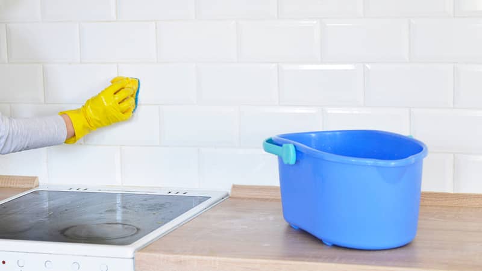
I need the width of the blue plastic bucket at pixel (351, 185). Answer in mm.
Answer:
around 312mm
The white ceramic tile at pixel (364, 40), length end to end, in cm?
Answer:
around 19.4cm
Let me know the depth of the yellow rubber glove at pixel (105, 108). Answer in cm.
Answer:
around 247.1cm
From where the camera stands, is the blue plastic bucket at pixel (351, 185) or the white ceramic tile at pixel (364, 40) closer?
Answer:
the blue plastic bucket
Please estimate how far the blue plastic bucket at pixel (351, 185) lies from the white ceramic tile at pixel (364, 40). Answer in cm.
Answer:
around 49.0cm
